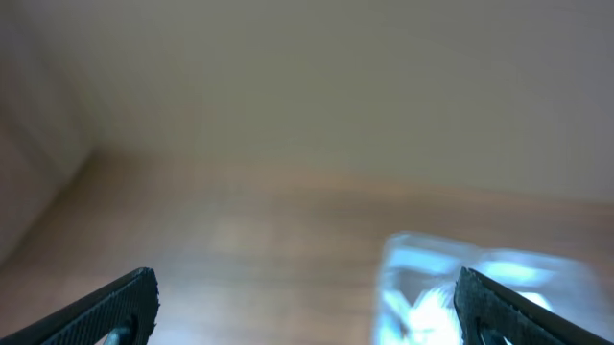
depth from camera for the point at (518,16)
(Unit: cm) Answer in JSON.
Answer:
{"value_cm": 37.2}
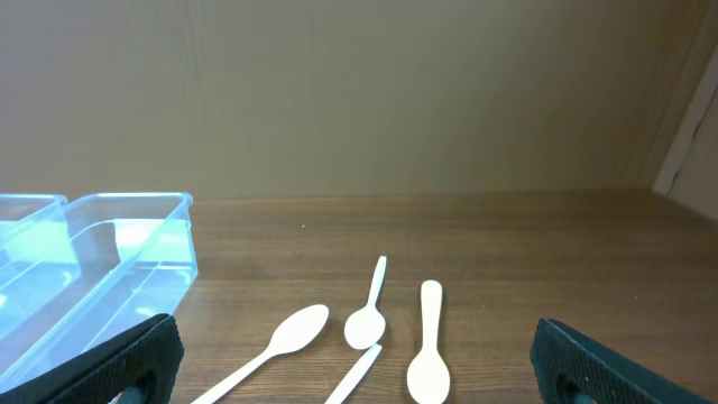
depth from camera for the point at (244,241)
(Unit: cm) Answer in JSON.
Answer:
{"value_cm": 50.0}
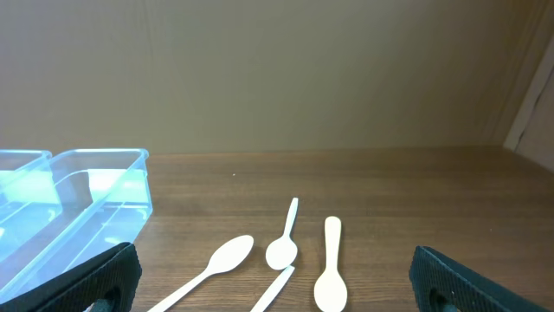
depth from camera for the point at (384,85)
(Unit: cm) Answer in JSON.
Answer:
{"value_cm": 57.5}
